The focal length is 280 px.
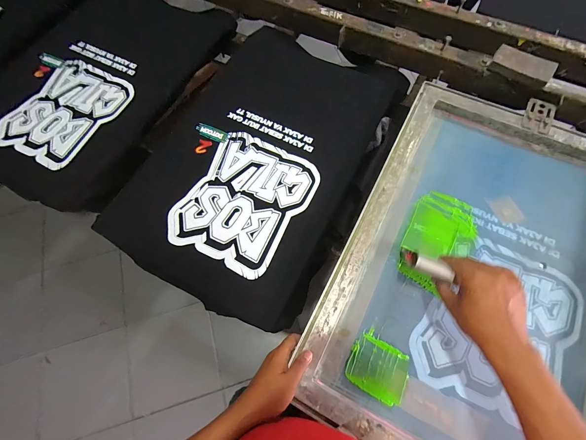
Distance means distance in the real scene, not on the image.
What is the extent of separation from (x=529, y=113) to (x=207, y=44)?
772 millimetres

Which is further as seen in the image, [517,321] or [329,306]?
[329,306]

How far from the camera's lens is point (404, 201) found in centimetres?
53.2

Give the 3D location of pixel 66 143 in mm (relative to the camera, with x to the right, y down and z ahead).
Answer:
(-484, -164, 590)

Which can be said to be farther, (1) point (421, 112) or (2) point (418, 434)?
(1) point (421, 112)

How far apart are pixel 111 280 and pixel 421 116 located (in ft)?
5.52

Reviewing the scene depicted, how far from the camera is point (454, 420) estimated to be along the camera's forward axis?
405mm

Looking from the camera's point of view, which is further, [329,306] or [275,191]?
[275,191]

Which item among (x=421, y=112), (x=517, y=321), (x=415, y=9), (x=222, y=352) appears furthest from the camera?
(x=222, y=352)

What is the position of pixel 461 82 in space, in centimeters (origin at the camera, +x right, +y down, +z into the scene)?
(39.5, -32.4, 64.8)

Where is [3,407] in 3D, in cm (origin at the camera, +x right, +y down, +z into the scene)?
(-128.3, 83.1, 122.2)

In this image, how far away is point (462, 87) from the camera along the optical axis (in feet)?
2.14

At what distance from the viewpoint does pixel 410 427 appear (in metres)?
0.41

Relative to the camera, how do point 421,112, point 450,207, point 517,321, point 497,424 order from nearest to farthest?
point 517,321
point 497,424
point 450,207
point 421,112

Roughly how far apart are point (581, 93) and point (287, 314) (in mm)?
740

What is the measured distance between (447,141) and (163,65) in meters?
0.69

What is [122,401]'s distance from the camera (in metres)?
1.18

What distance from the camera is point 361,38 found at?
655mm

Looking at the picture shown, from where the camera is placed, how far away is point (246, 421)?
362mm

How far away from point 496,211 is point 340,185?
0.970 feet

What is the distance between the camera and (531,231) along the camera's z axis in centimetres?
50.5

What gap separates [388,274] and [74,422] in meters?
1.44

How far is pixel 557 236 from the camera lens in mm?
510
